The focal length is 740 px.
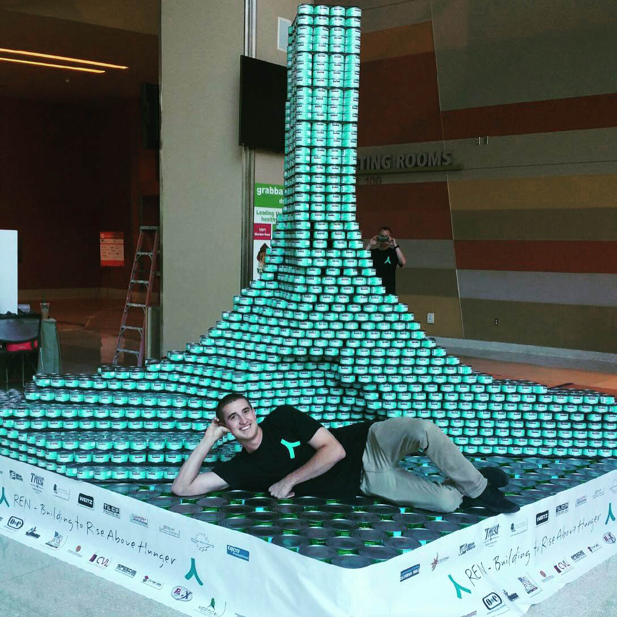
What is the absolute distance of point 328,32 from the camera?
529 centimetres

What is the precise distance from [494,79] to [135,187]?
41.2 feet

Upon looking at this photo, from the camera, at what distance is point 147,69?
54.0ft

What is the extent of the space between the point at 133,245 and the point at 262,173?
13.0 m

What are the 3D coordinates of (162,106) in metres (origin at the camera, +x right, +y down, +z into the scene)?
(-1.80, -2.49, 9.07)

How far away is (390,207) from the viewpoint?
12773 mm

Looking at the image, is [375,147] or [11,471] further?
[375,147]

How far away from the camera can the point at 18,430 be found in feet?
15.0

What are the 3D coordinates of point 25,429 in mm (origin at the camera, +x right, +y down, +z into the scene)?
(-1769, 754, 4594)

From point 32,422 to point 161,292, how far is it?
182 inches

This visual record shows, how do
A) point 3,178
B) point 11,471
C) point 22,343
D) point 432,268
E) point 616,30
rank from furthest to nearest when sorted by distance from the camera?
1. point 3,178
2. point 432,268
3. point 616,30
4. point 22,343
5. point 11,471

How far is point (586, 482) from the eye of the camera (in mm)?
4254

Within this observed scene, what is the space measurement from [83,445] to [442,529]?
2118mm

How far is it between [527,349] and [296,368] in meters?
6.87

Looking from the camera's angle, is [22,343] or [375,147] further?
[375,147]

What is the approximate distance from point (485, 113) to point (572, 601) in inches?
358

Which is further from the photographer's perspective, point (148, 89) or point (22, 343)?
point (148, 89)

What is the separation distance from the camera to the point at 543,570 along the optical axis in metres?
3.79

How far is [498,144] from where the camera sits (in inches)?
442

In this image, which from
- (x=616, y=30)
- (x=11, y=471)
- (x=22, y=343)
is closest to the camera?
(x=11, y=471)

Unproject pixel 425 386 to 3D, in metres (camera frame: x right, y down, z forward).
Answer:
(0.81, 0.54, 5.07)

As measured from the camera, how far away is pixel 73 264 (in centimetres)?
2194

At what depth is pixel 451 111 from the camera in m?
11.7
